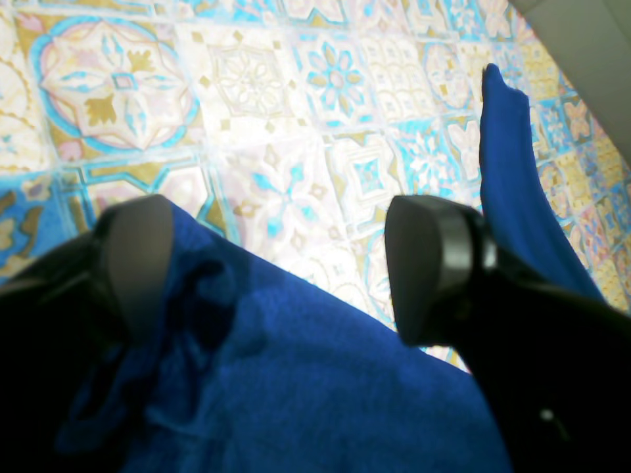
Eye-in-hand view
From where the picture was taken, the point at (509, 171) is about four hundred thirty-nine millimetres away.
From where the picture was taken, the point at (4, 269) is about one hundred fifty-two millimetres away.
From where the picture was taken, the point at (211, 287) is about one hundred ninety-seven millimetres away.
From where the picture was taken, the point at (420, 378) is about two hundred seventy-three millimetres away.
From where the picture was taken, the point at (192, 98) is about two hundred twenty-six millimetres away.
From where the picture was taken, the point at (286, 57) is about two hundred eighty-one millimetres away.
Along the camera's viewing axis, the point at (422, 144) is three hundred fifty-eight millimetres out.
The segment joining the point at (192, 98) and the point at (422, 144) has a length of two hundred twenty-six millimetres.
